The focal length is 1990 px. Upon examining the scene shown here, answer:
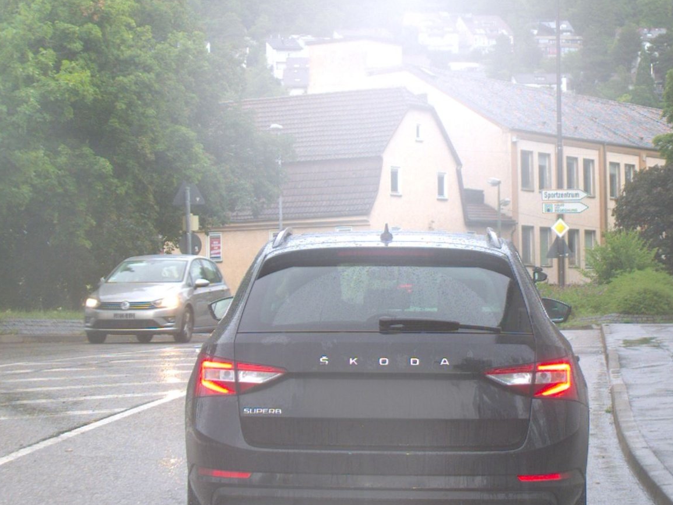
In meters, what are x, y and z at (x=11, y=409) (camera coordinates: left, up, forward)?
(2.65, -1.27, 16.23)

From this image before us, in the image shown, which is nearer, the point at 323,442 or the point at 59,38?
the point at 323,442

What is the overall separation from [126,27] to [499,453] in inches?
1393

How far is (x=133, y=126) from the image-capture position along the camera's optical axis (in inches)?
1715

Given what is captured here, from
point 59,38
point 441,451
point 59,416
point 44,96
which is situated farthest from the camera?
point 59,38

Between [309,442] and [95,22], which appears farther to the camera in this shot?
[95,22]

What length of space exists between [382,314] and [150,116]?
36658 mm

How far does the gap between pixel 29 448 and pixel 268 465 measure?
561 centimetres

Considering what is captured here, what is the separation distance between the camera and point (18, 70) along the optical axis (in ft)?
110

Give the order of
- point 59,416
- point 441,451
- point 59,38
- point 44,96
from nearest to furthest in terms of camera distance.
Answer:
1. point 441,451
2. point 59,416
3. point 44,96
4. point 59,38

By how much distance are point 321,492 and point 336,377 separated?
448 mm

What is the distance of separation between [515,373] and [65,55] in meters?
27.7

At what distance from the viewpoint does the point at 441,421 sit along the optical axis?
7.73 meters

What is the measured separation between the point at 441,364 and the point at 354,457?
19.3 inches

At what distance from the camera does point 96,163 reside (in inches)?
1610

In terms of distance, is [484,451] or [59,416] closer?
[484,451]

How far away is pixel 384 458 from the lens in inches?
301

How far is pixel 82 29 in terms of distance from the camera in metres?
40.4

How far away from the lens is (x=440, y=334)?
777 centimetres

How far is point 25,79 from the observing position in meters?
33.7

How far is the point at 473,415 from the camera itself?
25.1 ft

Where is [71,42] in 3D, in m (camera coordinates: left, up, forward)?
(5.38, 4.22, 40.25)

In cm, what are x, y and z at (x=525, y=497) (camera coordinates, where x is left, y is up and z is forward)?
(-72, -93, 767)
